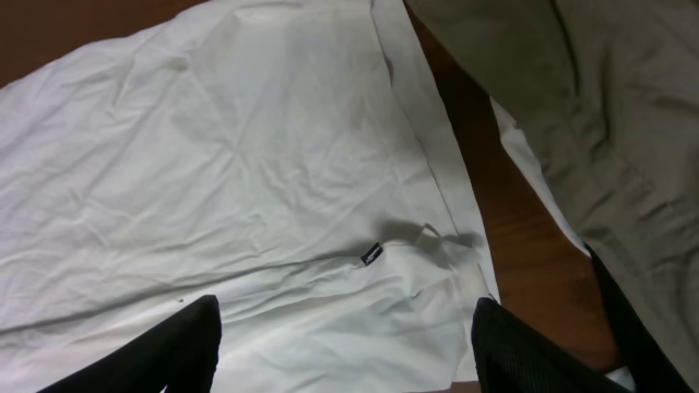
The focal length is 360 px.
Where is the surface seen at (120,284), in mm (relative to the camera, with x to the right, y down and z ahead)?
(-198, 79, 308)

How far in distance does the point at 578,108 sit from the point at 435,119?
9.6 cm

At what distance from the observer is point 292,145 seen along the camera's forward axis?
11.62 inches

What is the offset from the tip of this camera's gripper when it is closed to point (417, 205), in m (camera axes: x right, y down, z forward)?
(0.055, -0.027, 0.177)

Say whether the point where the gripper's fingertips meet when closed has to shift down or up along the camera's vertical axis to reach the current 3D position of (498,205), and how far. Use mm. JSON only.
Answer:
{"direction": "up", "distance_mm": 27}

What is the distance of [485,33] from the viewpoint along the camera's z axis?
0.870ft

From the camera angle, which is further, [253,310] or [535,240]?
[253,310]

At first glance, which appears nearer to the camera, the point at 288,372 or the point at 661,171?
the point at 661,171

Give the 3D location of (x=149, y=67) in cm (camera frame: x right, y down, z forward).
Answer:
(-18.4, -12.0, 32.9)

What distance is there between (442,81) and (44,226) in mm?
382

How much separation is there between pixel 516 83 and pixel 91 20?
15.65 inches

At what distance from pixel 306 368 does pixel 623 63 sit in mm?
304

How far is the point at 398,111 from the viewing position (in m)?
0.283

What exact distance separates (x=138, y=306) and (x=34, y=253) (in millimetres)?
122

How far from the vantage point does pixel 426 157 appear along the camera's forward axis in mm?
275

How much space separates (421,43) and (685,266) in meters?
0.231

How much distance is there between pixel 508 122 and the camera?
25.7 cm

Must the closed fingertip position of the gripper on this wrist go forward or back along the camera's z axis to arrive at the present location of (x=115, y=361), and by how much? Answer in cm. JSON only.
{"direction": "back", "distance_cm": 3.5}

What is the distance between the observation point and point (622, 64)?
0.734 feet

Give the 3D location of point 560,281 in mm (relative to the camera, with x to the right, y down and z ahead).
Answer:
(152, 61, 248)

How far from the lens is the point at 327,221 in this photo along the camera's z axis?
0.283 metres

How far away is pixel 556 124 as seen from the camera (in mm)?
242

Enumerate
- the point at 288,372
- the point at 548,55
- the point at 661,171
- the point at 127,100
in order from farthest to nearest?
1. the point at 127,100
2. the point at 288,372
3. the point at 548,55
4. the point at 661,171

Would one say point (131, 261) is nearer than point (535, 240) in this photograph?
No

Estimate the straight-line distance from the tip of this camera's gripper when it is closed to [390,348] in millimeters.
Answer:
189

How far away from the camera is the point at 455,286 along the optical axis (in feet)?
0.851

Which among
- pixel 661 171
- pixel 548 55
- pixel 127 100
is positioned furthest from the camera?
pixel 127 100
